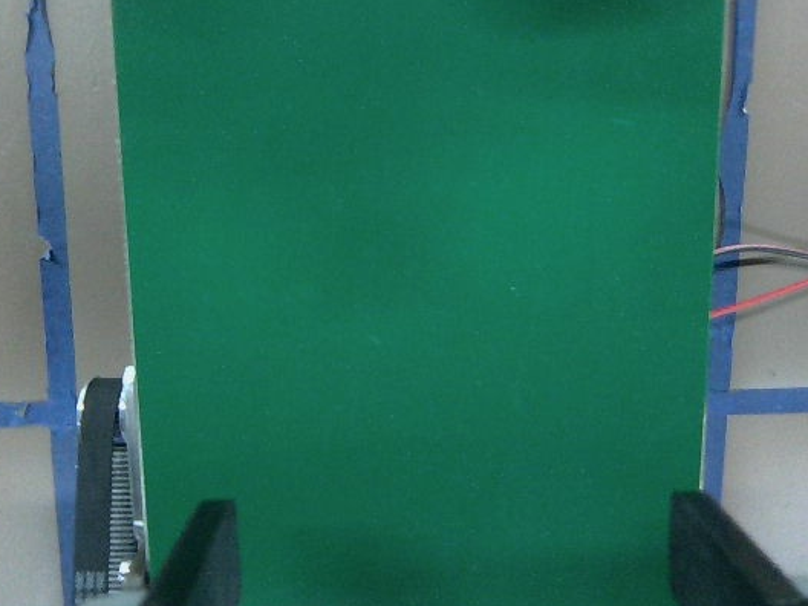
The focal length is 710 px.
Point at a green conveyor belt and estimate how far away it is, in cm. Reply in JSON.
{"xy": [418, 110], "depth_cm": 17.7}
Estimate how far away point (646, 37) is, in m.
0.177
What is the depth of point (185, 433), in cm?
18.4
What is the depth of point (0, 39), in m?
0.238
